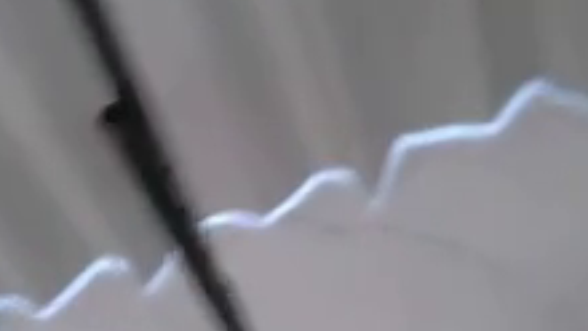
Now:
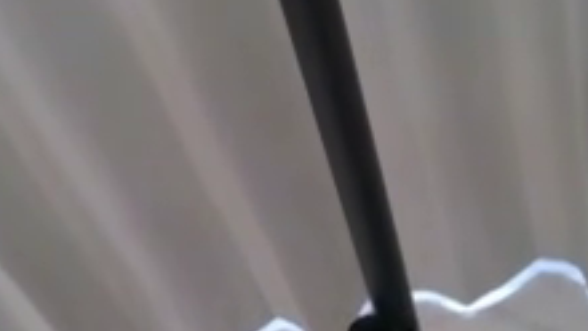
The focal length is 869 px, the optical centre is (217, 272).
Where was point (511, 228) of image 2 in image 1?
[292, 152]
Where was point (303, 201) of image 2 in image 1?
[104, 138]
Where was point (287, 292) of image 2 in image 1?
[104, 226]
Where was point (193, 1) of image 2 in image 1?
out of view
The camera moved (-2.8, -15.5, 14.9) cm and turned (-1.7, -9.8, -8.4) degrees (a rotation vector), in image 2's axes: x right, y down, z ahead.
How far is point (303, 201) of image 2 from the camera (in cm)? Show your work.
In image 1: (104, 138)
Lens distortion: small
With the camera's turn undone = (104, 138) rotated by (1.7, 9.8, 8.4) degrees = (275, 108)
Shift in y = 108 - 201 = -93 px
Pixels from centre = 108 - 272 = -164 px
Depth = (focal length × move down - pixels from centre × move ahead) / shift = (869 × (-15.5) - (-164) × 14.9) / (-93) = (-13469.5 - (-2443.6)) / (-93) = -11025.9 / (-93) = 118.6 cm
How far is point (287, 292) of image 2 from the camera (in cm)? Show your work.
In image 1: (104, 226)
Lens distortion: small
With the camera's turn undone = (104, 226) rotated by (1.7, 9.8, 8.4) degrees = (262, 195)
Shift in y = 195 - 292 = -97 px
Pixels from centre = 195 - 272 = -77 px
Depth = (focal length × move down - pixels from centre × move ahead) / shift = (869 × (-15.5) - (-77) × 14.9) / (-97) = (-13469.5 - (-1147.3)) / (-97) = -12322.2 / (-97) = 127.0 cm
